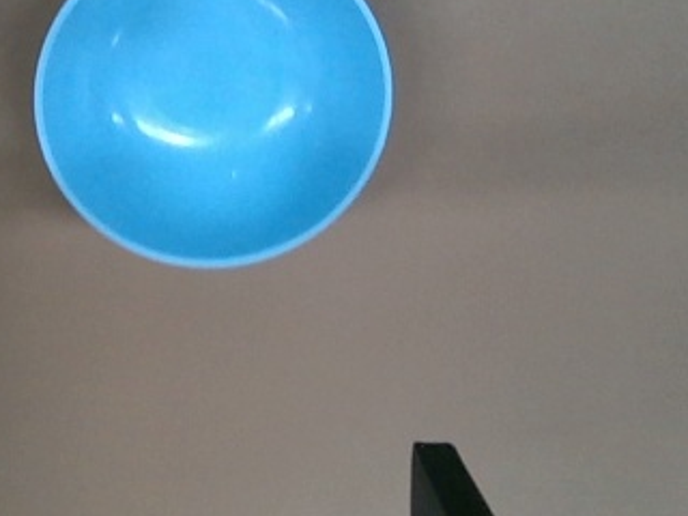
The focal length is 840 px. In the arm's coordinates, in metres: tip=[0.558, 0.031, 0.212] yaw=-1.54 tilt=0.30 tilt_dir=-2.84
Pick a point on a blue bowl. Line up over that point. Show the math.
Blue bowl: at (211, 89)
Spot straight below the gripper: (154, 118)
Error right in the picture: about 0.024 m
Error up in the picture: about 0.011 m
Picture right, in the arm's axes = (cos(yaw), sin(yaw)) = (cos(-1.54), sin(-1.54)) = (0.031, -1.000)
Picture up, in the arm's axes = (-sin(yaw), cos(yaw)) = (1.000, 0.031)
Move = error right * picture right + error up * picture up = 0.024 * (0.031, -1.000) + 0.011 * (1.000, 0.031) = (0.012, -0.024) m
New position = tip + move = (0.558, 0.031) + (0.012, -0.024) = (0.570, 0.007) m
Distance to move = sqrt(0.012^2 + (-0.024)^2) = 0.027 m
Lined up to begin with (within 0.02 m)? 0.027 >= 0.02, so no
